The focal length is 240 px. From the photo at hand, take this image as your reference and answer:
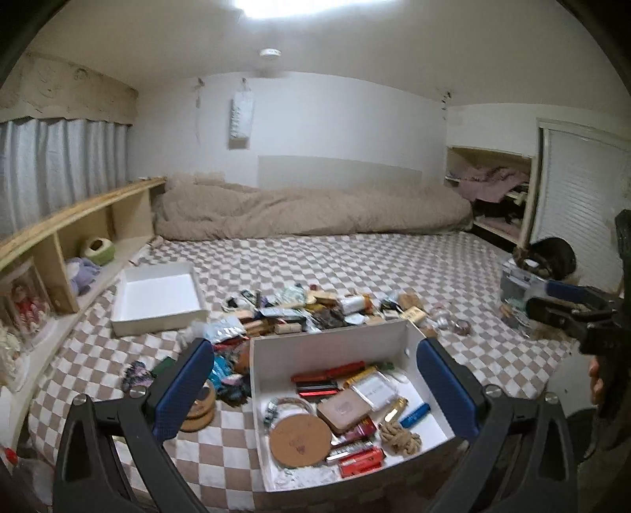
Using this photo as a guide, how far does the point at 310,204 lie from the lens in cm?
125.3

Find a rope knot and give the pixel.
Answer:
[398,434]

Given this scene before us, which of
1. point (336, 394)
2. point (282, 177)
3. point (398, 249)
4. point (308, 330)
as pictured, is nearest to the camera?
point (336, 394)

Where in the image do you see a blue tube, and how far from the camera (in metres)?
(414, 414), 0.341 metres

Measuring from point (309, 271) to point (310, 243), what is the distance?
299 mm

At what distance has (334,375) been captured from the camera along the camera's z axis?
434 mm

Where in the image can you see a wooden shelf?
(79,221)

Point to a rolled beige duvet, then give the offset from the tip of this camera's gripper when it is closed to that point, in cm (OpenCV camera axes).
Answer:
[316,213], offset (2.1, -32.1, 110.6)

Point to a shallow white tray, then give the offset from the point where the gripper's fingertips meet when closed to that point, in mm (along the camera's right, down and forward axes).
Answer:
(158, 296), offset (-485, 53, 517)

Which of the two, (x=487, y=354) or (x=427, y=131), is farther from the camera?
(x=427, y=131)

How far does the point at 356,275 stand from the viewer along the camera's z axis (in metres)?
0.873

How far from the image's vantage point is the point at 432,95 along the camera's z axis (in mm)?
1233

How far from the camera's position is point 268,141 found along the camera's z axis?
4.216 feet

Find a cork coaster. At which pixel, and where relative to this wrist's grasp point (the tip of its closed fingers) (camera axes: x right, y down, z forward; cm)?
[300,438], offset (-1.8, 22.1, 16.8)

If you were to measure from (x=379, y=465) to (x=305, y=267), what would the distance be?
2.385 feet

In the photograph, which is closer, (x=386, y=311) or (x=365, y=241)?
(x=386, y=311)

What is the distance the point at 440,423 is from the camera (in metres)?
0.316

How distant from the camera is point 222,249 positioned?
102.9cm

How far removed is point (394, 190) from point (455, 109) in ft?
2.886

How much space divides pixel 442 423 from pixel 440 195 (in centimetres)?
146.5

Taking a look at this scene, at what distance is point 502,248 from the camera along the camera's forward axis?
1163 millimetres

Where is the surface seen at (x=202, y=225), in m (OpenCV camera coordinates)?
(-0.539, -0.210, 1.085)

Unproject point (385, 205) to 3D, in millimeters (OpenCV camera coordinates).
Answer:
(409, -352, 1279)
